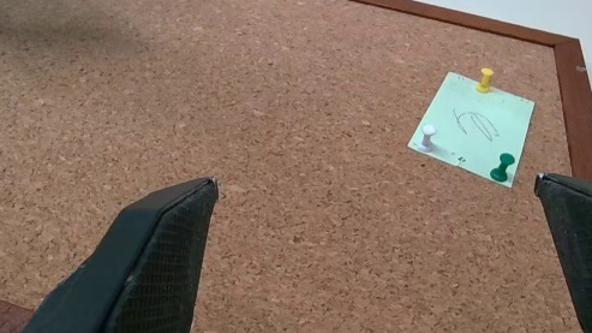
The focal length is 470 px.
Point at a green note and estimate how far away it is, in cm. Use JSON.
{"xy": [478, 125], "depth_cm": 24.3}
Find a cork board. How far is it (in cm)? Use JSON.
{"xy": [380, 298], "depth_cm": 16.5}
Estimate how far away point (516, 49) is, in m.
0.31
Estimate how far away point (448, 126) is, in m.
0.24
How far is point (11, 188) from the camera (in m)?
0.19
